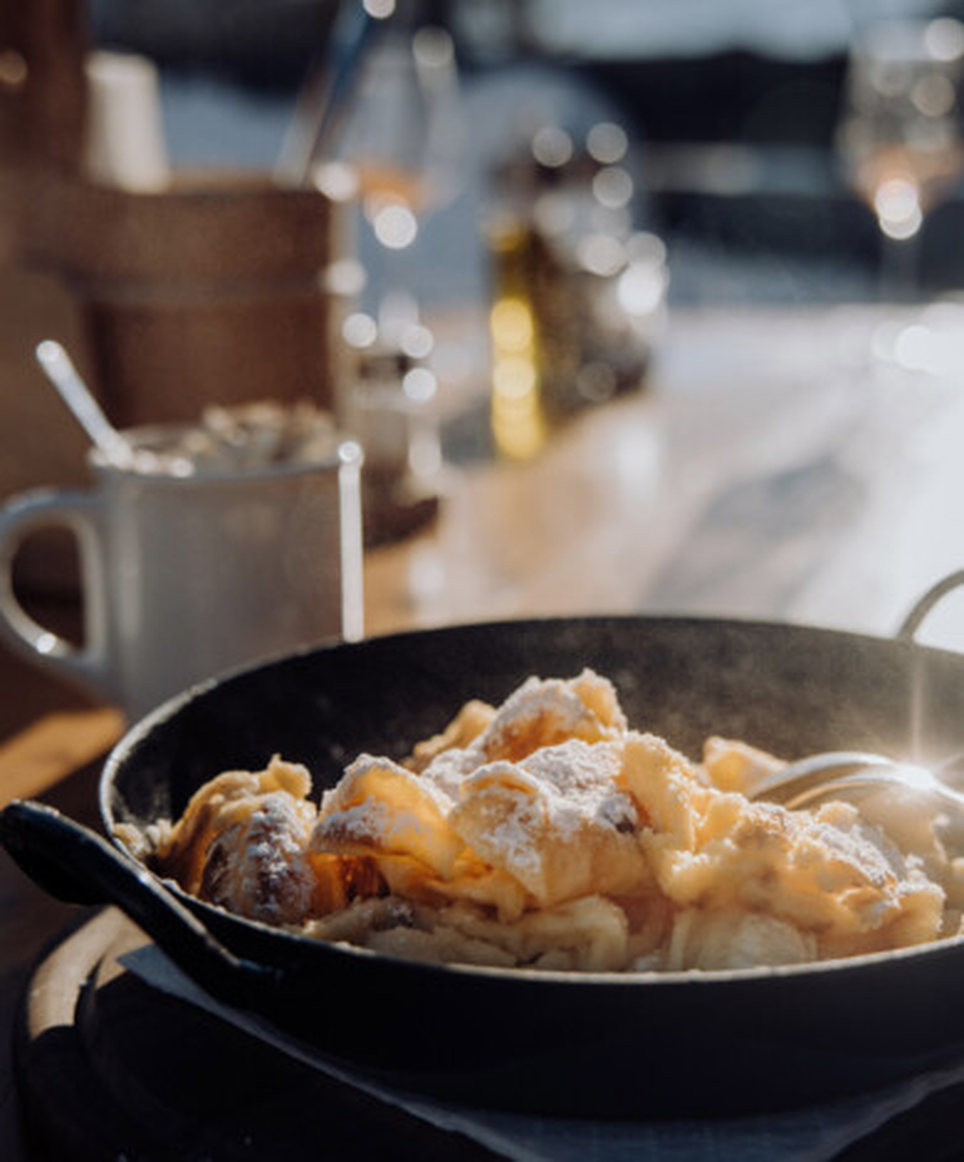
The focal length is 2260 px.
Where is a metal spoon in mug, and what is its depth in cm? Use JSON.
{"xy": [82, 404], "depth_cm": 82.9}
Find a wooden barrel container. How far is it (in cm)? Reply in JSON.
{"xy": [194, 290], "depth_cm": 95.0}
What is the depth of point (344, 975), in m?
0.555
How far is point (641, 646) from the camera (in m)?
0.733
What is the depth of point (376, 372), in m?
1.167
